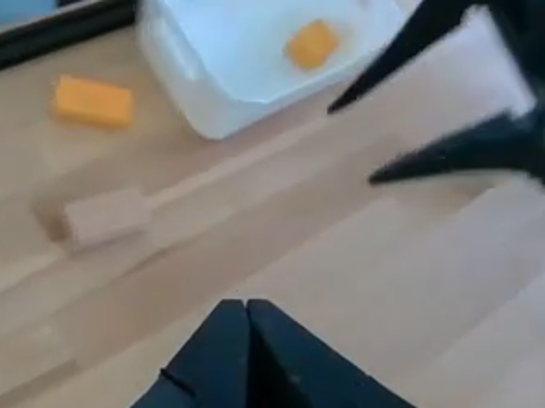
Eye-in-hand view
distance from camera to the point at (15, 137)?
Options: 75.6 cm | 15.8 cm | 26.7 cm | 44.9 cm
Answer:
44.9 cm
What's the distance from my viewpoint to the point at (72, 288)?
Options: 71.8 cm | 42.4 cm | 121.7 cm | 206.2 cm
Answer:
42.4 cm
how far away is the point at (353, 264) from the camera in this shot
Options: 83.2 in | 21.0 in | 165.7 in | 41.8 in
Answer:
21.0 in
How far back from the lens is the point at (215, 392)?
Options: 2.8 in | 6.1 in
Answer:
2.8 in
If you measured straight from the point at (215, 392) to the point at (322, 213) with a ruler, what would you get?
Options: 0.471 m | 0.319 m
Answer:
0.471 m
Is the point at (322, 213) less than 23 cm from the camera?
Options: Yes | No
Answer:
No
